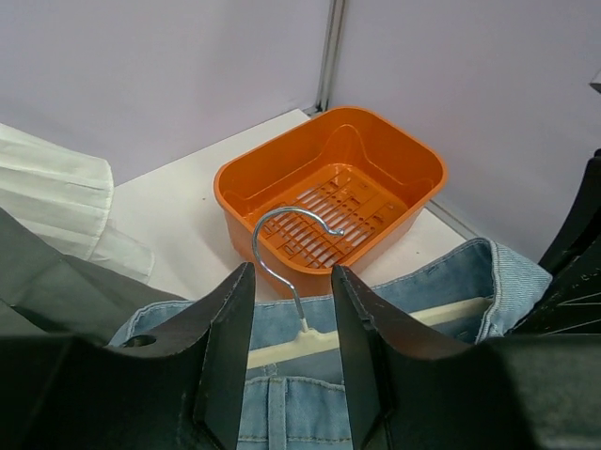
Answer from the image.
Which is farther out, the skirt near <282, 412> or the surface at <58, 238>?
the surface at <58, 238>

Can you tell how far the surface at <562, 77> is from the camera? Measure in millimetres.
591 millimetres

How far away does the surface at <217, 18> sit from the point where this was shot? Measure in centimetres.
69.5 centimetres

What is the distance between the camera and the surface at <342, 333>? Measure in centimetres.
12.5 centimetres

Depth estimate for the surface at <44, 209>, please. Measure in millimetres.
331 millimetres

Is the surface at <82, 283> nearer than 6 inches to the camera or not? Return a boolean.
false

